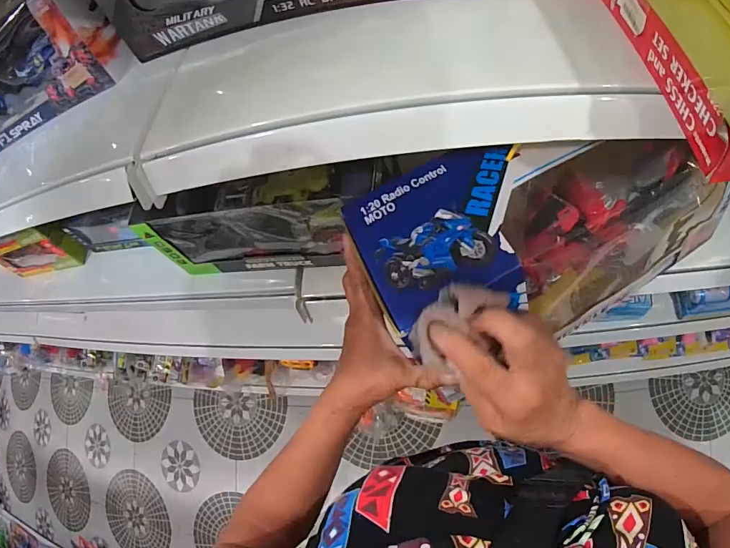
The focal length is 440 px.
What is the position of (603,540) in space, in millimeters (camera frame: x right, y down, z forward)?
(129, 157, 192)

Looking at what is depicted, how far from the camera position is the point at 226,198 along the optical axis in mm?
576

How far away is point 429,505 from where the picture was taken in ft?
0.779

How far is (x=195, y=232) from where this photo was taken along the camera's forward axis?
2.032 ft

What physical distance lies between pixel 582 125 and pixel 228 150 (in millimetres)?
230

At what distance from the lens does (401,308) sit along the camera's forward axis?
312mm

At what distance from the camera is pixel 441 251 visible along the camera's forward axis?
0.319 m

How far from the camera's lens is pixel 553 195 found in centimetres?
35.4

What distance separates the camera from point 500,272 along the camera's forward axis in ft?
0.976

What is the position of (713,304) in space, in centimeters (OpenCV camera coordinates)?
(64.3, 6.1, 62.8)

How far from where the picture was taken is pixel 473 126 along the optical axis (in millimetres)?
240

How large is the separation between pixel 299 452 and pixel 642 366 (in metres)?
1.043

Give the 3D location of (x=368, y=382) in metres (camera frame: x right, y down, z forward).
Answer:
(0.001, 0.093, 0.371)

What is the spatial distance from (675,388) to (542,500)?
116.2cm

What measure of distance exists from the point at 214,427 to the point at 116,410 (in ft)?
1.793

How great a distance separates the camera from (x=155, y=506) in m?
1.385

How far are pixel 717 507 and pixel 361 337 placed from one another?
1.121 feet
